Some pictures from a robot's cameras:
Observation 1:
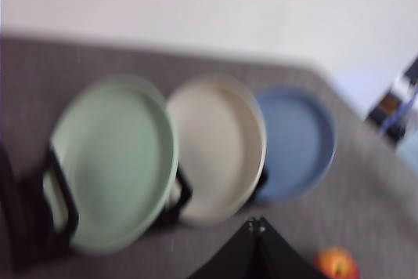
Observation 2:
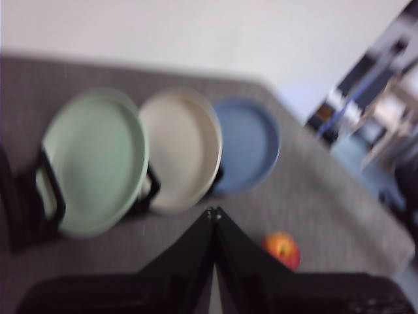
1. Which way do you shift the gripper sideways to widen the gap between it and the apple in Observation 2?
left
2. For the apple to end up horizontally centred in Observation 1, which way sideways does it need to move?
left
